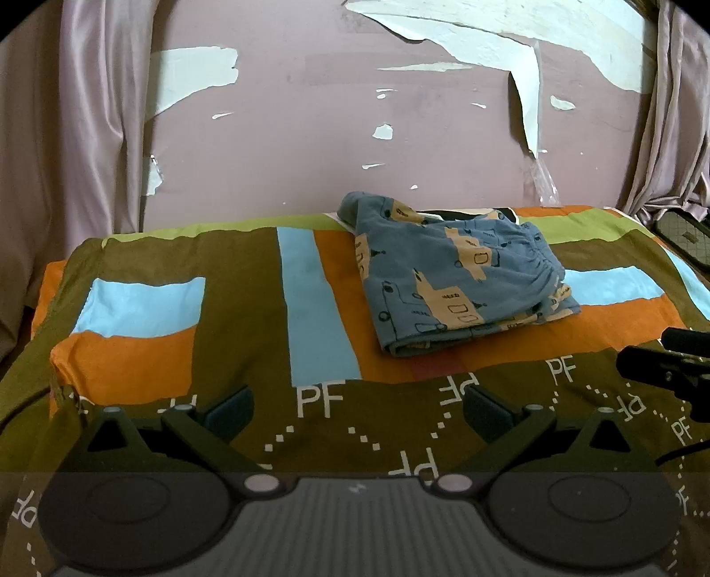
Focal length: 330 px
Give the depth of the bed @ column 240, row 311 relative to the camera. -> 26.2 centimetres
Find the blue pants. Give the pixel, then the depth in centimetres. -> column 456, row 284, 28.6 centimetres
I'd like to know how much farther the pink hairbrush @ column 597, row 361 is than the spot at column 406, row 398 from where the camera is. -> can't see any pink hairbrush
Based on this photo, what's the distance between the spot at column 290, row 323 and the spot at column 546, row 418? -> 21.3 centimetres
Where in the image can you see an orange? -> no orange in this image
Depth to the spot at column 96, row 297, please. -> 24.0 centimetres
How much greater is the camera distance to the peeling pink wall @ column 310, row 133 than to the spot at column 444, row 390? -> 17.8 centimetres
